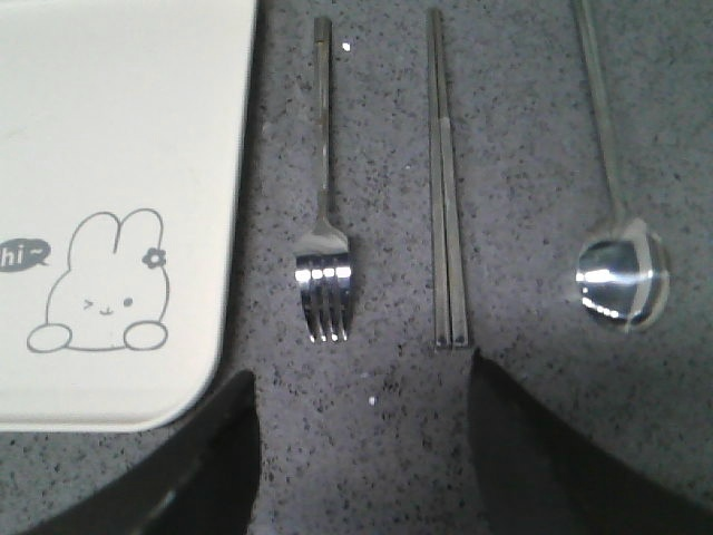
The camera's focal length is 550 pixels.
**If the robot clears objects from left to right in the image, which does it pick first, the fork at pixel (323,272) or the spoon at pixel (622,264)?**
The fork.

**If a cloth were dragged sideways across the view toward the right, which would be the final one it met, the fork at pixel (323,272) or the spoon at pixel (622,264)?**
The spoon.

